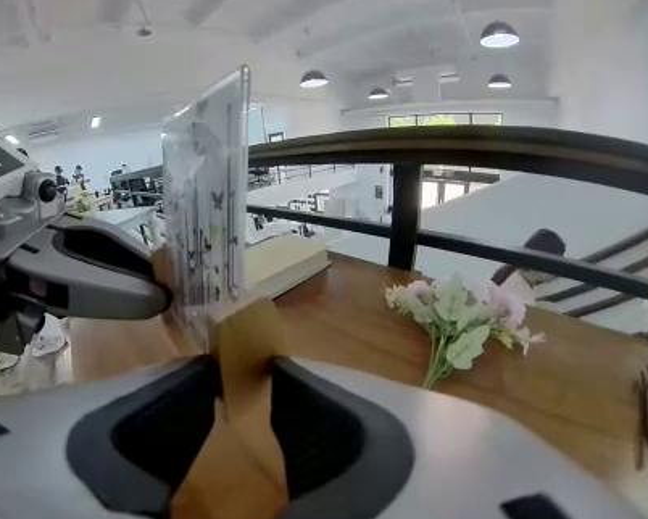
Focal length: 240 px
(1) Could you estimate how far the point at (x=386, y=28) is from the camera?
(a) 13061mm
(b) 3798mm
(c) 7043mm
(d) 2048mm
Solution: b
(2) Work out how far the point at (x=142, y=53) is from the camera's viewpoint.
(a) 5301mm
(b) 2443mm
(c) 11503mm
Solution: b
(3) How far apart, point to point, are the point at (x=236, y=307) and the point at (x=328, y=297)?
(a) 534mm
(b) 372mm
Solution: b
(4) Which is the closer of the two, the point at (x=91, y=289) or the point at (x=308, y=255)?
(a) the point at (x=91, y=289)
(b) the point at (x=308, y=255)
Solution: a
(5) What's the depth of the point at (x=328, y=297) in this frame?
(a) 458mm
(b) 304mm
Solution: a
